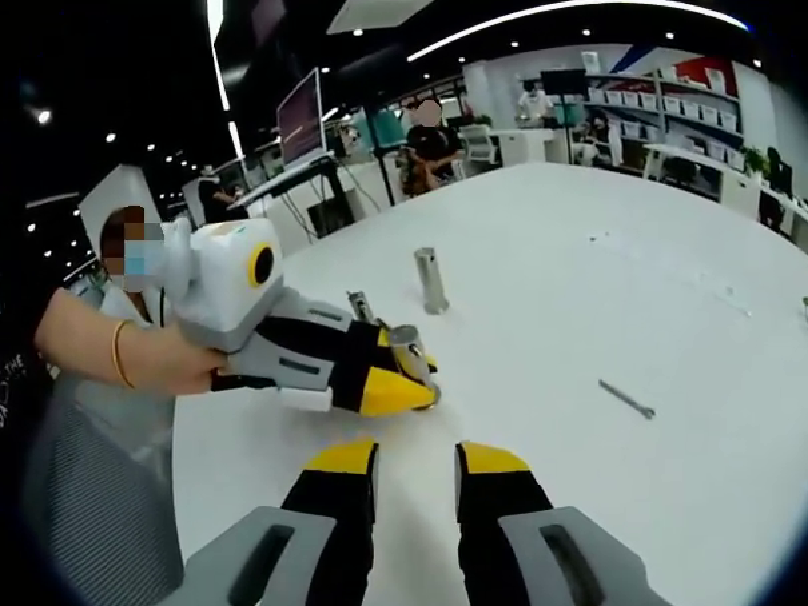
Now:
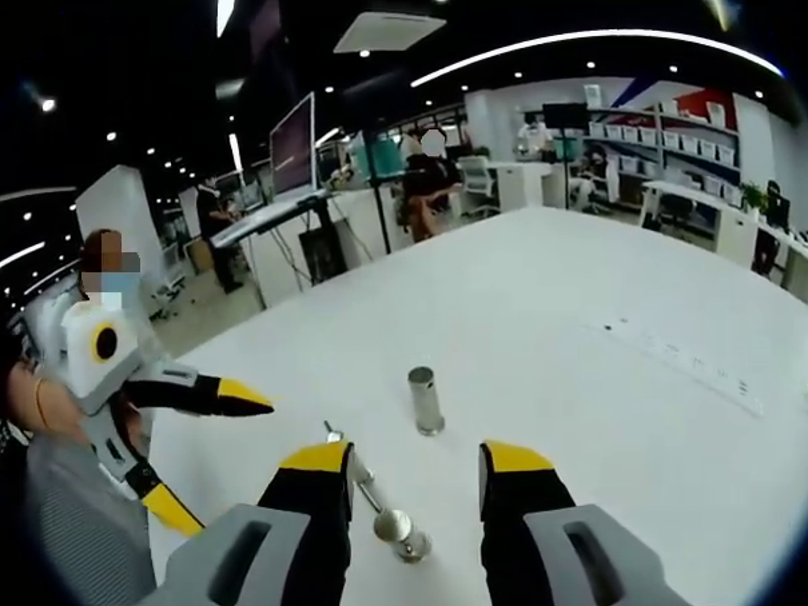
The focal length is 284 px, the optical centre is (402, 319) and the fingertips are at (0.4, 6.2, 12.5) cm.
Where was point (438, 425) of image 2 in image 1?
[443, 305]
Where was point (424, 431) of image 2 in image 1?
[430, 311]
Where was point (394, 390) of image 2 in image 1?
[406, 291]
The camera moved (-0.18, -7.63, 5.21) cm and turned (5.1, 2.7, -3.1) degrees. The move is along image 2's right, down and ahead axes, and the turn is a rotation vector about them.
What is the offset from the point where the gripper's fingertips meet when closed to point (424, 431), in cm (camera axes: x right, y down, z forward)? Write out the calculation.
In image 1: (430, 311)
Lens distortion: too large to triangulate
Depth ~ 23.0 cm
Right of the camera ~ 1.8 cm
Down from the camera ~ 9.7 cm
Offset = (right, down, depth) - fingertips = (1.8, 9.7, 23.0) - (0.4, 6.2, 12.5) = (1.4, 3.5, 10.5) cm
Between the fingers? no
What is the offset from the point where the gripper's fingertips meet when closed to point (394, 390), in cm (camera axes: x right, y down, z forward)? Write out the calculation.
In image 1: (406, 291)
Lens distortion: small
Corrected for the turn = (406, 291) rotated by (-5.1, -2.7, 3.1) degrees = (393, 316)
Disparity in y = 316 - 390 = -74 px
Pixels from centre = 316 - 319 = -3 px
Depth = (focal length * move down - pixels from centre * move ahead) / disparity = (284 * (-7.63) - (-3) * 5.21) / (-74) = (-2166.92 - (-15.63)) / (-74) = -2151.29 / (-74) = 29.1 cm
Right of the camera ~ -0.9 cm
Down from the camera ~ 7.5 cm
Offset = (right, down, depth) - fingertips = (-0.9, 7.5, 29.1) - (0.4, 6.2, 12.5) = (-1.3, 1.3, 16.6) cm
Between the fingers? no
